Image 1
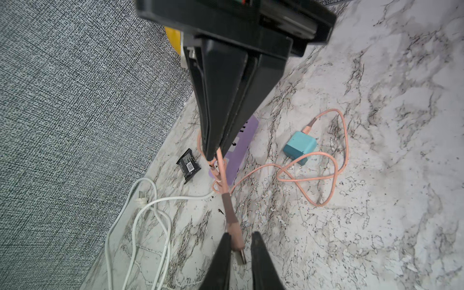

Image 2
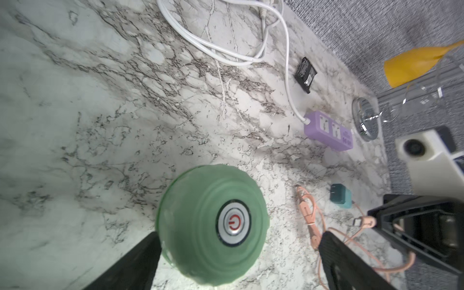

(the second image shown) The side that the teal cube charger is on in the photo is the right.
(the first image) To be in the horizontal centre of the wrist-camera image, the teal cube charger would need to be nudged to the left.
